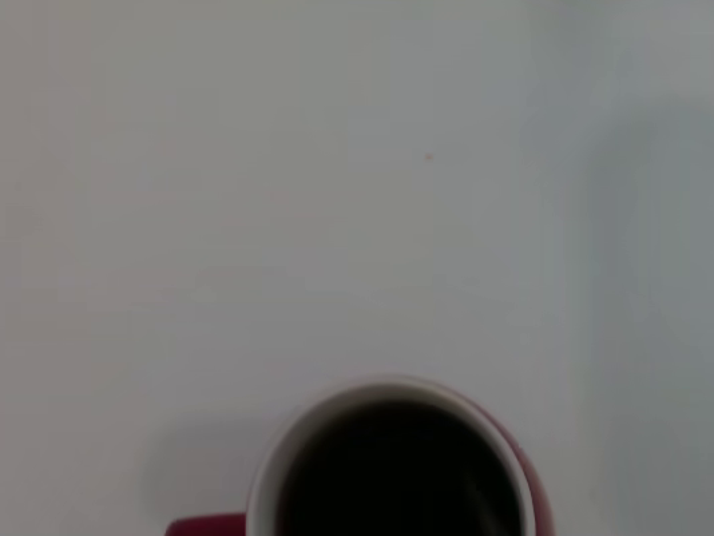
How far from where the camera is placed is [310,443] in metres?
0.256

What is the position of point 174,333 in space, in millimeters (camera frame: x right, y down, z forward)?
(-79, 28, 352)

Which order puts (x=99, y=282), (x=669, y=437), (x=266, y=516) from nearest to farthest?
1. (x=266, y=516)
2. (x=669, y=437)
3. (x=99, y=282)

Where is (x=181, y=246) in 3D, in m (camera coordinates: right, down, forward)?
(-0.080, -0.010, 0.367)

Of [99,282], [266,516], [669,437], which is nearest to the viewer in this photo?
[266,516]

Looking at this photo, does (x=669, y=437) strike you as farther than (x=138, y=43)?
No

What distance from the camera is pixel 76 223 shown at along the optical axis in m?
0.382

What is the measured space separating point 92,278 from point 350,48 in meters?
0.162

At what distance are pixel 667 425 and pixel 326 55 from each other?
0.223 metres

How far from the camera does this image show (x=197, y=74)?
40.2 cm

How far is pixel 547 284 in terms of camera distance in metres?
0.330

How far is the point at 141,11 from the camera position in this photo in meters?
0.423

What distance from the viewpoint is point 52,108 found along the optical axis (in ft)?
1.345

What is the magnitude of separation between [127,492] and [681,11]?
31.4 centimetres

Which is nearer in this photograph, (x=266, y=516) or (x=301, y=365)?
(x=266, y=516)

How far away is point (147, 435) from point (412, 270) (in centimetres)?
12.9

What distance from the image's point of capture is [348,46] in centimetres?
39.1

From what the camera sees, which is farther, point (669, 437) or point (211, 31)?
point (211, 31)

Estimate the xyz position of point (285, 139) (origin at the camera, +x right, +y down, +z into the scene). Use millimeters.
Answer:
(-33, -60, 378)

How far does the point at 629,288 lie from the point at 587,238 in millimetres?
26

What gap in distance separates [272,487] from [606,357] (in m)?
0.143

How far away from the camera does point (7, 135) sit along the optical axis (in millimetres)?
409

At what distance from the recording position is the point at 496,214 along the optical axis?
345 millimetres
